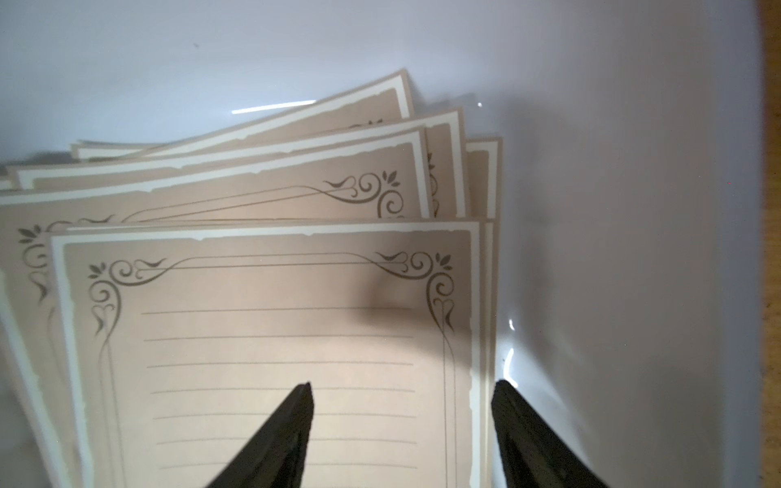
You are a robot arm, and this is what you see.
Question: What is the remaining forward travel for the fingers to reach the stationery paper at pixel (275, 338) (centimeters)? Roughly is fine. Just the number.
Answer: 3

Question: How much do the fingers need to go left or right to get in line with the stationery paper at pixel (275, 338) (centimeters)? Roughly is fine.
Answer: left: 6

